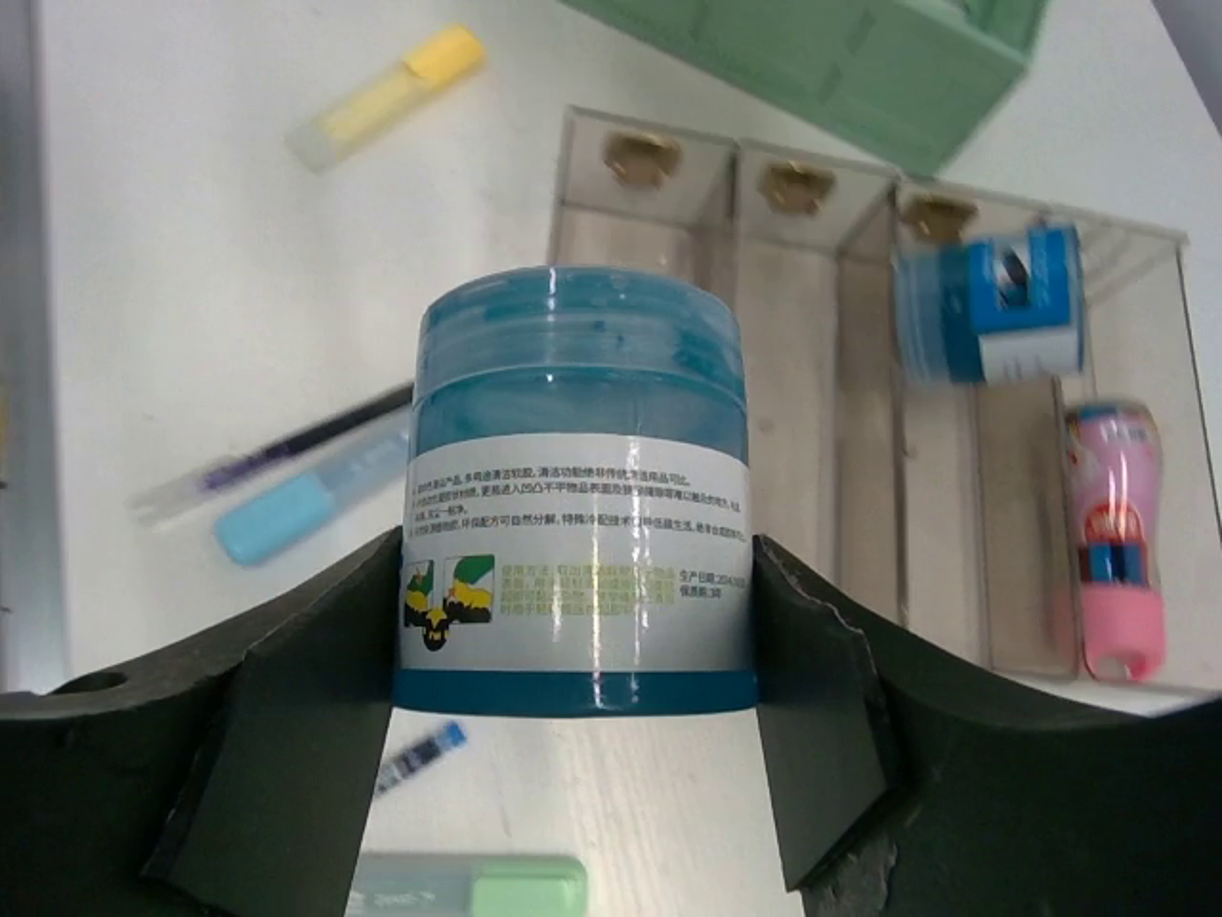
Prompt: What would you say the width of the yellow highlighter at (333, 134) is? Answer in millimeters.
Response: 25 millimeters

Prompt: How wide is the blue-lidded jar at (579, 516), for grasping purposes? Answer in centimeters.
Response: 5.6 centimeters

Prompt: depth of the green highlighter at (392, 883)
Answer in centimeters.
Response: 28.0 centimeters

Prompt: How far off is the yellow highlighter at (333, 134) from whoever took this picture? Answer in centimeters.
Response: 37.2 centimeters

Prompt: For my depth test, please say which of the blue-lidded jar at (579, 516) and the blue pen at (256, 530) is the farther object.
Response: the blue pen

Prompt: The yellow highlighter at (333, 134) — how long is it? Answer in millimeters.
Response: 115 millimeters

